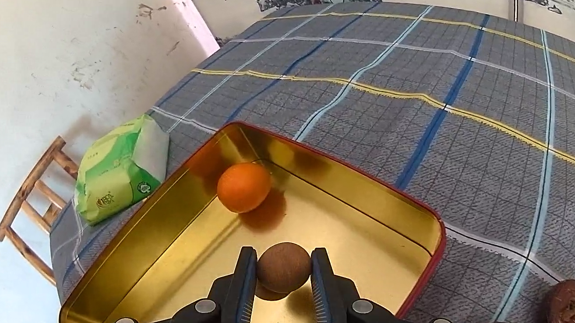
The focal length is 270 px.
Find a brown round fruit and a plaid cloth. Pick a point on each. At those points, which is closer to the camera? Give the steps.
Brown round fruit: pixel (284, 268), depth ≈ 10.8 cm
Plaid cloth: pixel (498, 121), depth ≈ 17.1 cm
Depths: 10.8 < 17.1
Closer to the camera: brown round fruit
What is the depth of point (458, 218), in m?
0.145
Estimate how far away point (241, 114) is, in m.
0.299
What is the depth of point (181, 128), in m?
0.343
